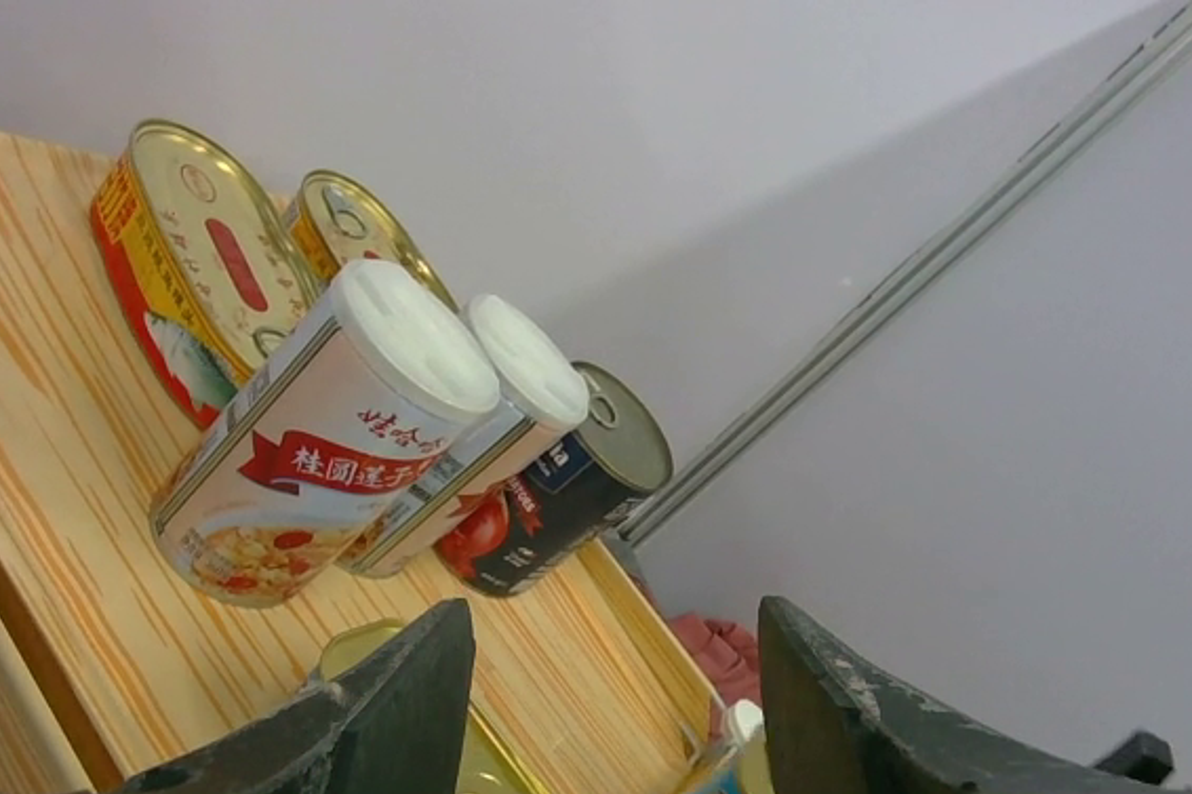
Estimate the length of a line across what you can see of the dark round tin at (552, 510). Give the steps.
Actual size ≈ 12.4 cm
Edges: (489, 595), (637, 400)
Size in pixels = √((637 − 489)² + (595 − 400)²) = 245 px
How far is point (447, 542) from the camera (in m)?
0.41
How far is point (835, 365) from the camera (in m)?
1.03
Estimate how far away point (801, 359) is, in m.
1.03
